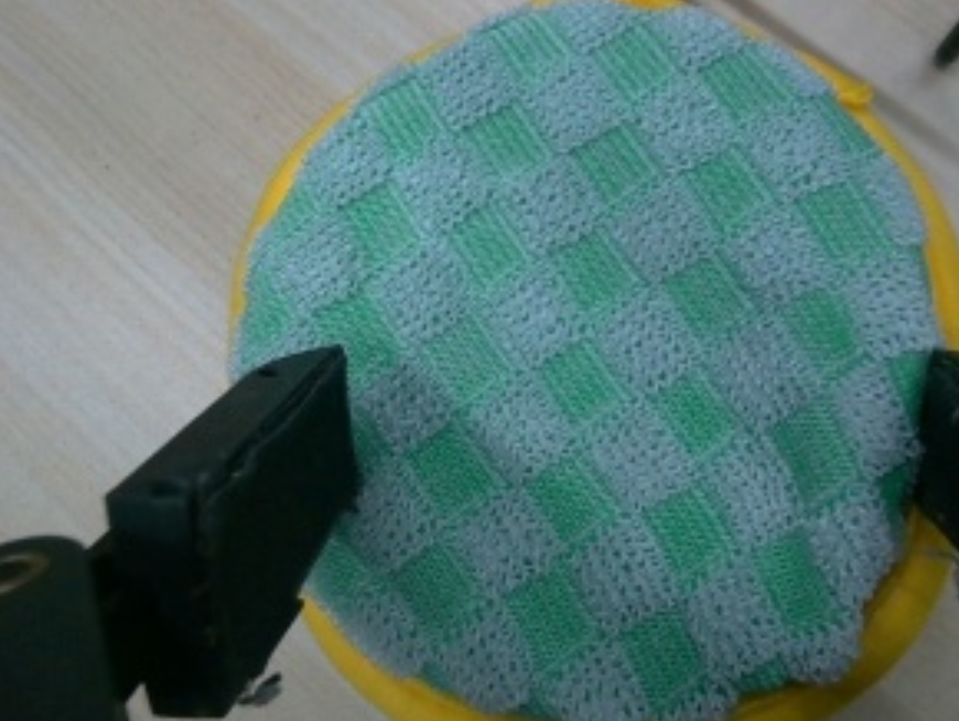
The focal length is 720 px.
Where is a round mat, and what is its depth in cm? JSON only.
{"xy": [600, 355], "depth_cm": 9.9}
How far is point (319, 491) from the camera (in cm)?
7.9
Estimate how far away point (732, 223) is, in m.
0.100
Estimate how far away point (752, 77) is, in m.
0.105
